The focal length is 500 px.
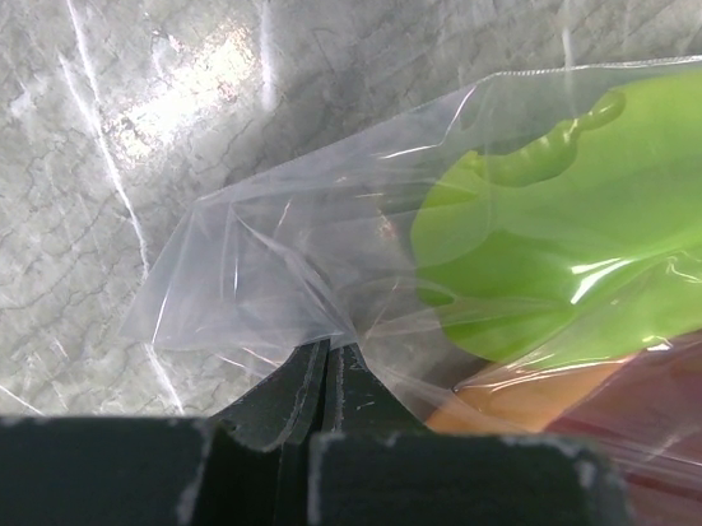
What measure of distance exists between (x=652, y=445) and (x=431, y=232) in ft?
0.40

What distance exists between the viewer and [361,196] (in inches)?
5.46

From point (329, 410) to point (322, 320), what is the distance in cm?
6.4

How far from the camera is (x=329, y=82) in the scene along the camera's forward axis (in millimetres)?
128

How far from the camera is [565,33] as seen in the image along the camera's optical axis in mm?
128

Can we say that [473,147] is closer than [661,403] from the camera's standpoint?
Yes

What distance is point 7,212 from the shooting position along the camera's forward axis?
13.4 cm

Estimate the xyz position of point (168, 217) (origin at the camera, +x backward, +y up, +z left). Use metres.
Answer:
(-0.138, 0.013, 0.050)

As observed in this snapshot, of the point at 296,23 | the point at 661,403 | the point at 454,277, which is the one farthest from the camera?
the point at 661,403

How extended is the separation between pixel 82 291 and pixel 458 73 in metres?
0.12

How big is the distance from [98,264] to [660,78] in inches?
6.39

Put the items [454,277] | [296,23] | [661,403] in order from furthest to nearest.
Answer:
[661,403], [454,277], [296,23]

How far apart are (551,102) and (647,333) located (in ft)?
0.26

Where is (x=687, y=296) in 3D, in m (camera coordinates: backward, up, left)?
(-0.149, -0.010, -0.102)

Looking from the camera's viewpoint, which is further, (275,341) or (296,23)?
(275,341)

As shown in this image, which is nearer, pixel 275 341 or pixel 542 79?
pixel 542 79

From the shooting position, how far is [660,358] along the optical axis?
160mm

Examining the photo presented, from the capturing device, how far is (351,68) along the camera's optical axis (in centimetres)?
12.7

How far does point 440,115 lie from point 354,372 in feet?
0.24

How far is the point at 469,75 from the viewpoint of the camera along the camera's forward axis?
0.13 metres

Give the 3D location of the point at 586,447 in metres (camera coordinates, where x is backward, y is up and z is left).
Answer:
(-0.033, -0.012, -0.016)

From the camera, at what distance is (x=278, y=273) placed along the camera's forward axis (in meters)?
0.15

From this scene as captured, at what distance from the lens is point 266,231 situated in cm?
14.2
